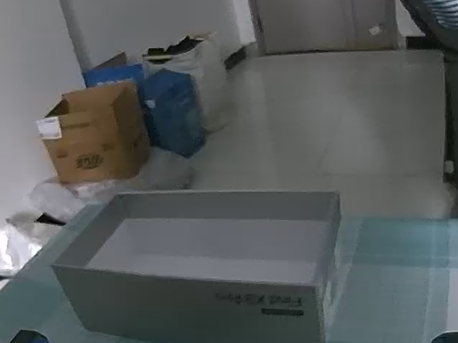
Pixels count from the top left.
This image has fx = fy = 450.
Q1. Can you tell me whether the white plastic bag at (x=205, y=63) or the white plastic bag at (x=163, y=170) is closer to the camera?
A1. the white plastic bag at (x=163, y=170)

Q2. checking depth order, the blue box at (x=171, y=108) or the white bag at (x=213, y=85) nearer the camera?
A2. the blue box

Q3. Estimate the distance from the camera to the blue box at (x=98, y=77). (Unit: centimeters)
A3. 135.9 centimetres

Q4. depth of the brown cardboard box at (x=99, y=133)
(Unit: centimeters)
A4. 113.9 centimetres

